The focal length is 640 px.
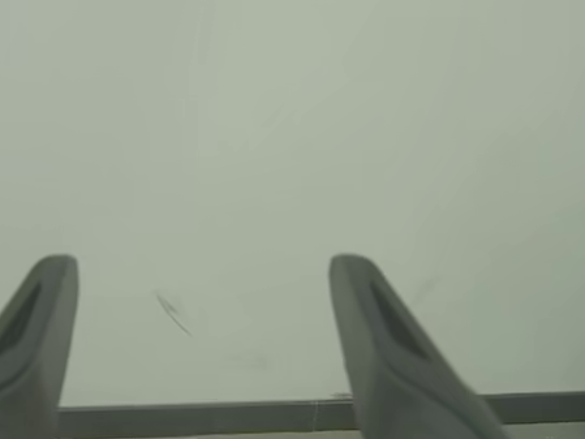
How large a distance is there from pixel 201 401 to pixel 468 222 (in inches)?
13.77

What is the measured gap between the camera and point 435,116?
1.868 ft

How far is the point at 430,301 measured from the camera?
0.683 m

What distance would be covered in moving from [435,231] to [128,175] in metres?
0.299

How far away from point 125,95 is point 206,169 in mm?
99

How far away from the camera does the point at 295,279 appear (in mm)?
647

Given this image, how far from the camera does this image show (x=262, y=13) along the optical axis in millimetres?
500

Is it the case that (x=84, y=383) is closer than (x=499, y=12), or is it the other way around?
(x=499, y=12)

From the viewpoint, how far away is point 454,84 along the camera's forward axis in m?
0.555

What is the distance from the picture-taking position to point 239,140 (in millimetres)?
556

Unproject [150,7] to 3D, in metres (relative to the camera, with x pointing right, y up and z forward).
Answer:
(-0.112, 0.167, 0.485)

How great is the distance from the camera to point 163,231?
597 mm

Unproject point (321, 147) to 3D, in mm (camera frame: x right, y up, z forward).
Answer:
(24, 63, 572)

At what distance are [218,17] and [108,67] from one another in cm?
9.9

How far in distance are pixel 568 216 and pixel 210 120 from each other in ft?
1.179

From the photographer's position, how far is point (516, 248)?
659mm

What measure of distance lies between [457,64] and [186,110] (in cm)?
23.1

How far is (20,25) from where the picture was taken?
0.476 metres

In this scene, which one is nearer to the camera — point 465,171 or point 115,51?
point 115,51

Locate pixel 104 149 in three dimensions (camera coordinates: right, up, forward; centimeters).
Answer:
(-16.5, 6.1, 54.3)
